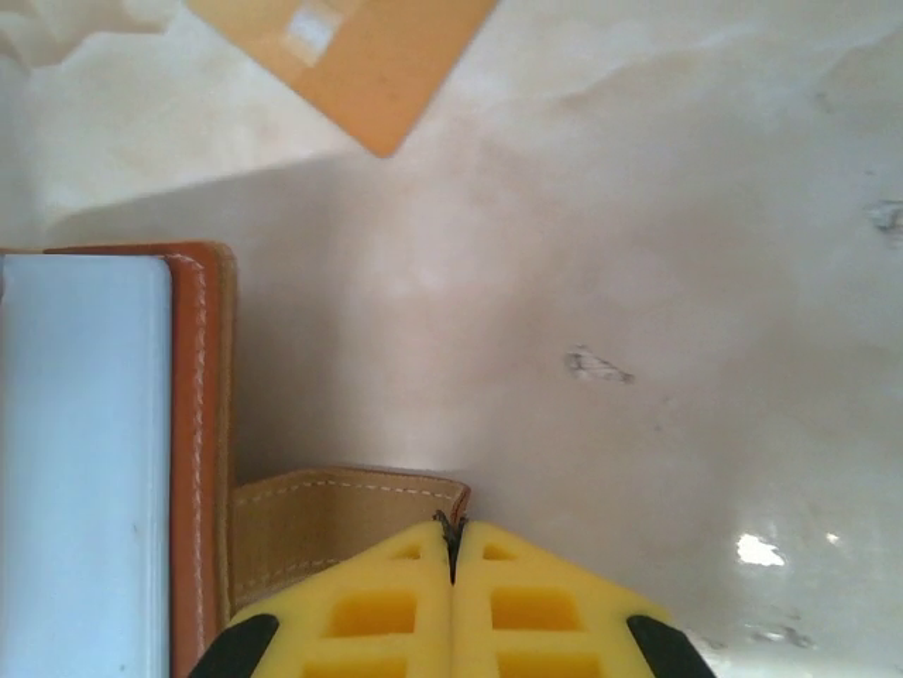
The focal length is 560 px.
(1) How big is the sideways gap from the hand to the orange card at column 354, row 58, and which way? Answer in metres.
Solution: Left: 0.018m
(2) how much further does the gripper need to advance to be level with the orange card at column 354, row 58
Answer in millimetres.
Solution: 44mm
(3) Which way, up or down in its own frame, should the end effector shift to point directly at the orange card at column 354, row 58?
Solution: Up
